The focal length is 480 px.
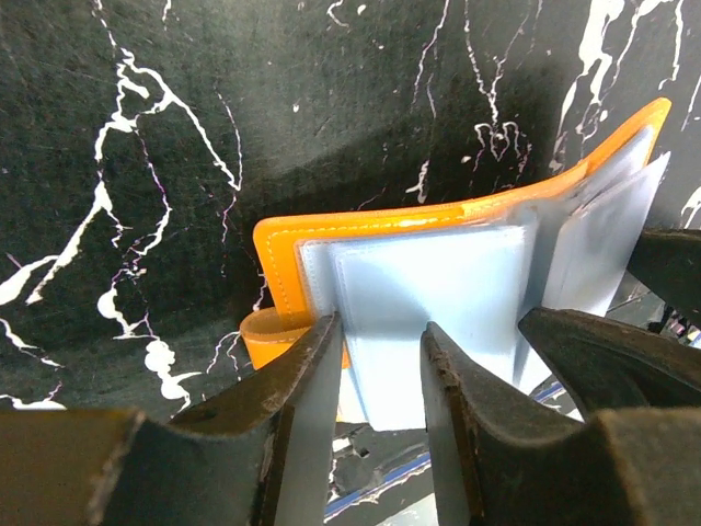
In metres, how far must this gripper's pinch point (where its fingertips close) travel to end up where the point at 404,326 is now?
0.01

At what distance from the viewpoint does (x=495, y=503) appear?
5.6cm

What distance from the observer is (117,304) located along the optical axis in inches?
5.28

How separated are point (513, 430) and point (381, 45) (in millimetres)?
104

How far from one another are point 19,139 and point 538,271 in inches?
5.26

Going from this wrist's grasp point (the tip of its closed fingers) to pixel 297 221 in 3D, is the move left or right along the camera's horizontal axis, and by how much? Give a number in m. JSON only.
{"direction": "left", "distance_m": 0.023}

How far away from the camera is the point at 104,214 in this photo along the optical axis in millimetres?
119

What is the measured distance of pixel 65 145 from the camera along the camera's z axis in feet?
0.35

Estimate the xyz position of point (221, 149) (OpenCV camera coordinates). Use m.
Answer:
(-0.032, -0.029, 0.123)

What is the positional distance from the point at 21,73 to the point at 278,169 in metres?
0.06

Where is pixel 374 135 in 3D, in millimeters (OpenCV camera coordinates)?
(7, -38, 142)

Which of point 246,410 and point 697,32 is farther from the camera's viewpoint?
point 697,32

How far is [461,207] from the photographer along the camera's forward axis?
0.429ft

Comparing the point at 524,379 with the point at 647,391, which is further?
the point at 524,379

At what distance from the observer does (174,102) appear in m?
0.11

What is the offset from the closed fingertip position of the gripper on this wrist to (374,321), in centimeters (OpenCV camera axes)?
(-0.1, 0.0, 0.5)

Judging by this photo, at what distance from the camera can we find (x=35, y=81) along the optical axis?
98mm

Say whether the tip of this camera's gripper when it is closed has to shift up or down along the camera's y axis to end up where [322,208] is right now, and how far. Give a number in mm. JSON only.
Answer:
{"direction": "up", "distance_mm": 36}

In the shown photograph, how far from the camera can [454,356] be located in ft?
0.34

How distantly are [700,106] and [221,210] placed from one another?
9.25 inches

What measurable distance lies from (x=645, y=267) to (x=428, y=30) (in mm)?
121

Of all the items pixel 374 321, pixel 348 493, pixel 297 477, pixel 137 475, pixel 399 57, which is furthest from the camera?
pixel 348 493

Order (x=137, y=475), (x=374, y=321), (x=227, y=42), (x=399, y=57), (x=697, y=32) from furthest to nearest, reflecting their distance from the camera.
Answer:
(x=697, y=32)
(x=374, y=321)
(x=399, y=57)
(x=227, y=42)
(x=137, y=475)

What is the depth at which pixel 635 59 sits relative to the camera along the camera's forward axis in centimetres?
17.8

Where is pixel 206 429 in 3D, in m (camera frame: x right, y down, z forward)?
(-0.021, 0.024, 0.069)

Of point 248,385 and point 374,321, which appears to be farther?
point 374,321

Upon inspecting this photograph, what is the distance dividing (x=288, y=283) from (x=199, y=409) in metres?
0.07
